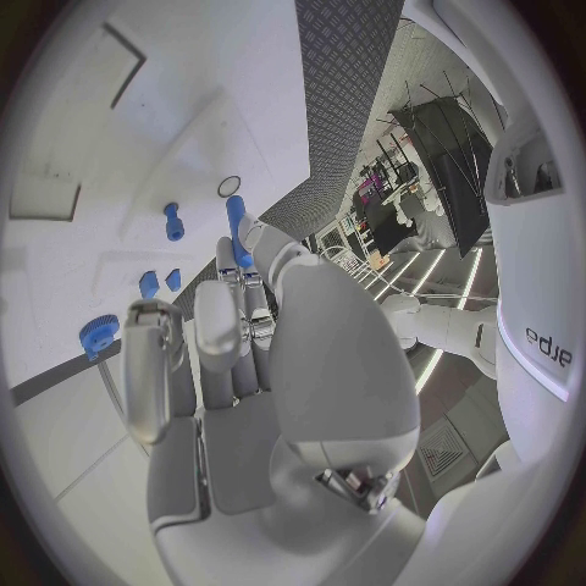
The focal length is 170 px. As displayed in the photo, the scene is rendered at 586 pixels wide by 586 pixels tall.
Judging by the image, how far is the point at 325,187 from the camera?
290mm

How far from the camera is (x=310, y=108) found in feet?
0.35

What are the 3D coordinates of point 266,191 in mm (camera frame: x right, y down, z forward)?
(-24, -96, 179)

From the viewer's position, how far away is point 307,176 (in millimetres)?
211

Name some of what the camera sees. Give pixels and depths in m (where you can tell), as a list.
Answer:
- short pin [175, 220]: 0.100 m
- peg [235, 227]

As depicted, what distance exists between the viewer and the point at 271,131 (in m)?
0.11

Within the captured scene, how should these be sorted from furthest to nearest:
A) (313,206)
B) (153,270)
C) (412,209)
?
1. (412,209)
2. (313,206)
3. (153,270)

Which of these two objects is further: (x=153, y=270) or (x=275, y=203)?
(x=275, y=203)

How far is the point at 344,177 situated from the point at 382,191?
7.331ft

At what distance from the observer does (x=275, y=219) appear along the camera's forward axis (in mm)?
283

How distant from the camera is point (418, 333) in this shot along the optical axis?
35.0cm

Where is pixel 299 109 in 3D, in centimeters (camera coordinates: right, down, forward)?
(1.0, -11.9, 10.2)

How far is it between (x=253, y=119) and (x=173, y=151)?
5.5cm

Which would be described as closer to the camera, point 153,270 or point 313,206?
point 153,270

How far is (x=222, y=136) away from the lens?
0.09 m

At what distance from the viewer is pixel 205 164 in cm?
9.5

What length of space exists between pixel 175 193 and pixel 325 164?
0.669ft

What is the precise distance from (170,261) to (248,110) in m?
0.15
